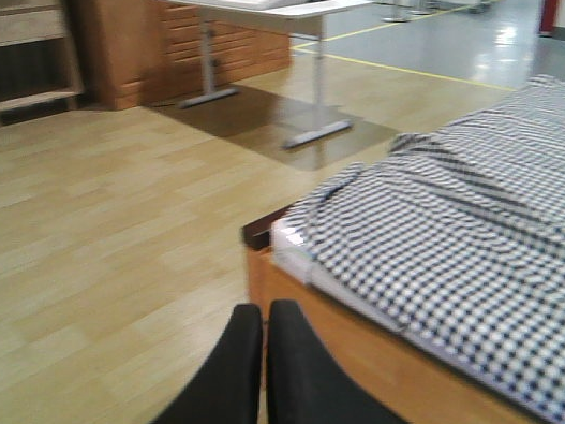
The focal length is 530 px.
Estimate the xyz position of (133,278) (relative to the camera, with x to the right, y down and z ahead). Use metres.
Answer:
(-0.494, 0.221, 1.757)

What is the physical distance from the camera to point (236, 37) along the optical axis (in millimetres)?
3706

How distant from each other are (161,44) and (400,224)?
274.7cm

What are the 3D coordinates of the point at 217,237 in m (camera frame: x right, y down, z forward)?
(-0.244, 0.097, 1.978)

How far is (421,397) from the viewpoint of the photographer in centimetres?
91.8

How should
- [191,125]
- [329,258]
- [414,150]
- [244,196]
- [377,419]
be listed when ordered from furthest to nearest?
[191,125] > [244,196] > [414,150] > [329,258] > [377,419]

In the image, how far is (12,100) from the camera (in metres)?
3.181

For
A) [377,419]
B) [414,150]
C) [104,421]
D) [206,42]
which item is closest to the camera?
[377,419]

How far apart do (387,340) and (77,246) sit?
137.9 centimetres

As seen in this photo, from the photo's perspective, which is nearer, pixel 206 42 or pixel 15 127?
pixel 15 127

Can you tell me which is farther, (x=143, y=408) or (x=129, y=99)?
(x=129, y=99)

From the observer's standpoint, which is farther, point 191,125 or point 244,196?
point 191,125

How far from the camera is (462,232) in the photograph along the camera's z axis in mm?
1013

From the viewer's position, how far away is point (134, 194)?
230.3 centimetres

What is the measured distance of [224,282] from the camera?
1.727m

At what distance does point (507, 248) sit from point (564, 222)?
152 mm

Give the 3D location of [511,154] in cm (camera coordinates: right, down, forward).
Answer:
(56.4, -14.3, 133.8)

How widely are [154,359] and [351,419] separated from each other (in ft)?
4.750

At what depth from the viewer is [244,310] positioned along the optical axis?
0.113 meters

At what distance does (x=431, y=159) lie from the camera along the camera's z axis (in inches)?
51.74

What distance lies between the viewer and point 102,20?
3.047 m

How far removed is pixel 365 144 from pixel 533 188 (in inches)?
64.47

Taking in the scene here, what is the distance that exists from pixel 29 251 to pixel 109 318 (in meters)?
0.547
